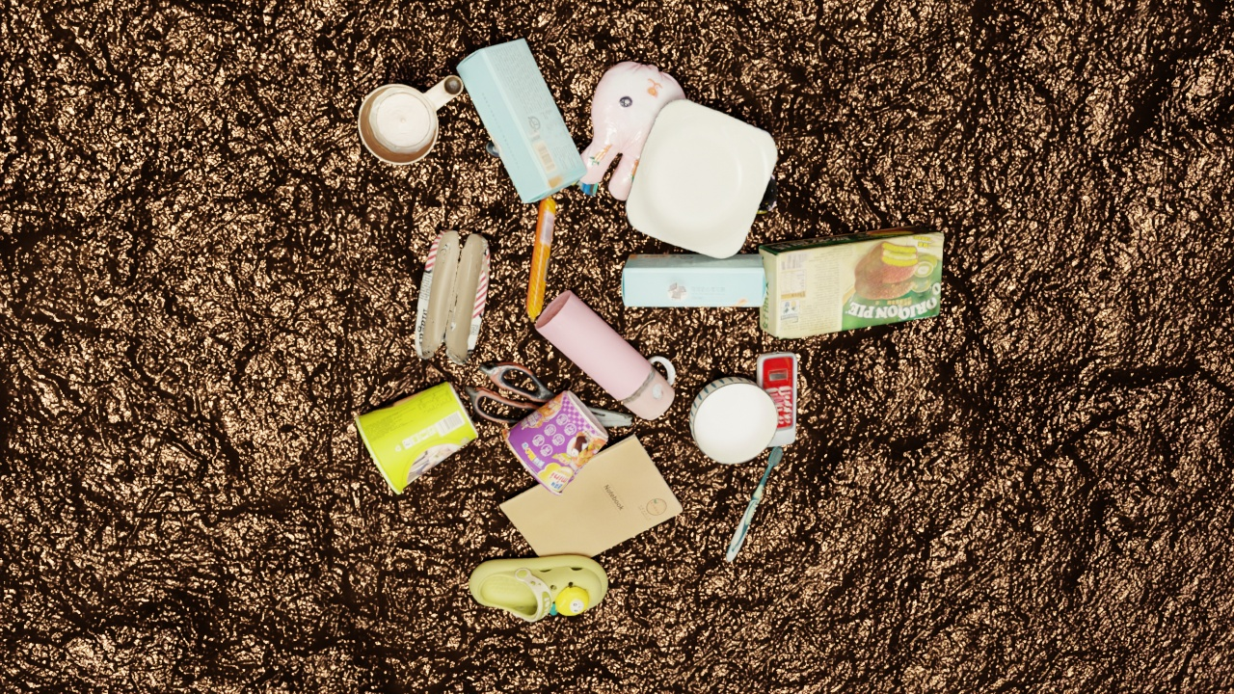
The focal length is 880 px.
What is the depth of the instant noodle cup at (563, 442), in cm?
112.2
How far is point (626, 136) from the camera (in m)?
1.030
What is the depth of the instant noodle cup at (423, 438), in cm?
110.6
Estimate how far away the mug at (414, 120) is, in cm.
98.9
